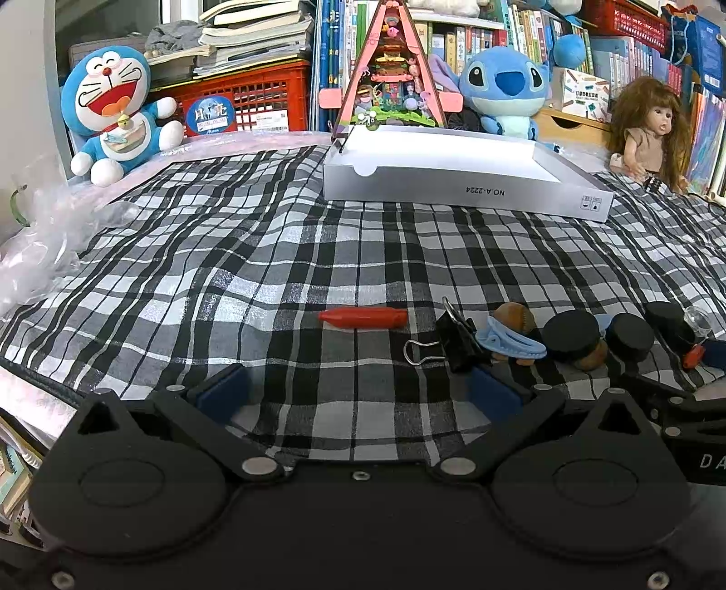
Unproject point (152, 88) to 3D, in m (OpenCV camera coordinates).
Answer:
(-0.389, -0.369, 0.464)

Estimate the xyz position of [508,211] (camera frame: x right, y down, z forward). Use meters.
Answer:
(0.138, -0.070, 0.292)

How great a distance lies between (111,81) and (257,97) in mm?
269

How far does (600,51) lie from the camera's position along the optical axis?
0.450m

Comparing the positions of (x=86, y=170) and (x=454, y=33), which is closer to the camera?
(x=86, y=170)

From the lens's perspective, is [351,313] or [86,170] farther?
[86,170]

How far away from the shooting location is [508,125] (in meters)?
0.459

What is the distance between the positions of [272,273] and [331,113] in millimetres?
449

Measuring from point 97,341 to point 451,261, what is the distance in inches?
9.41

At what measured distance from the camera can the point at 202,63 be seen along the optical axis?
0.467 metres

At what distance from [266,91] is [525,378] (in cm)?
59.1

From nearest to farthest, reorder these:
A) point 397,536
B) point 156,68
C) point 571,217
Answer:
point 397,536
point 571,217
point 156,68

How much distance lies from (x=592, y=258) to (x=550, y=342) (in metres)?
0.127

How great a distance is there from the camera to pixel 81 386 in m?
0.129

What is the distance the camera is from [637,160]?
44.8cm

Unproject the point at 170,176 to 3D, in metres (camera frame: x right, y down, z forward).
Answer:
(-0.255, -0.147, 0.385)

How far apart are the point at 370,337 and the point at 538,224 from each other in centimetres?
20.5

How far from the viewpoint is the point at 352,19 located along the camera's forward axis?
17.93 inches

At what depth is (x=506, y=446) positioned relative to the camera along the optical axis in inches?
2.49

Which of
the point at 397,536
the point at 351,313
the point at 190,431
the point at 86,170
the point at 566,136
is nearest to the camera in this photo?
the point at 397,536

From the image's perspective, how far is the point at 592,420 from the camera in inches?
2.57

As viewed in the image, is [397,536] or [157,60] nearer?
[397,536]

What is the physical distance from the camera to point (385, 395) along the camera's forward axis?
5.66 inches
